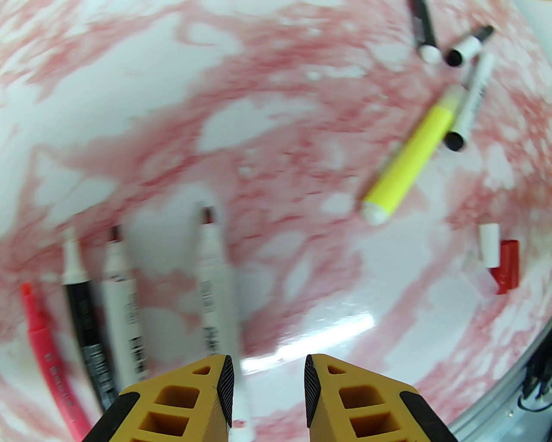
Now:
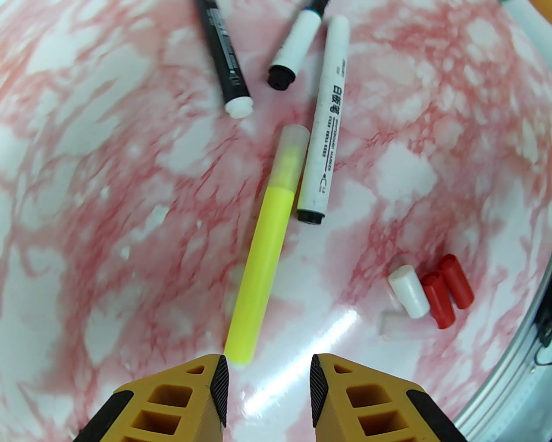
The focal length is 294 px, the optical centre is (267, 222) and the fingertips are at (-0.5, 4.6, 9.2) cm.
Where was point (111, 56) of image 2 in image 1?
out of view
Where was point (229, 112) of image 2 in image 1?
[420, 52]
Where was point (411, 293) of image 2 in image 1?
[492, 243]
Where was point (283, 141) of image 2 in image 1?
[450, 90]
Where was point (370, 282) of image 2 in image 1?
[468, 220]
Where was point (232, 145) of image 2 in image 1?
[417, 72]
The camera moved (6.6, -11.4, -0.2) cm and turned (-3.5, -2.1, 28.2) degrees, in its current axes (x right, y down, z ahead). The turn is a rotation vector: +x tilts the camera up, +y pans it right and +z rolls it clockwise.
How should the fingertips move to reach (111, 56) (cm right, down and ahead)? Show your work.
Match in image 1: out of view, so can't triangulate
Depth by eye ≈ 15.1 cm
Right of the camera ≈ -10.7 cm
Down from the camera ≈ -11.3 cm
From the fingertips = (right, down, depth) − fingertips = (-10.7, -11.3, 15.1) − (-0.5, 4.6, 9.2) = (-10.2, -15.9, 5.9) cm
If I closed now, would that point be between the fingertips? no
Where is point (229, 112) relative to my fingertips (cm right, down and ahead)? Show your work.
Match in image 1: (420, 52)
Lens distortion: too large to triangulate
Depth by eye ≈ 14.9 cm
Right of the camera ≈ -2.1 cm
Down from the camera ≈ -5.9 cm
From the fingertips = (right, down, depth) − fingertips = (-2.1, -5.9, 14.9) − (-0.5, 4.6, 9.2) = (-1.6, -10.5, 5.7) cm
If I closed now, would that point be between the fingertips? no
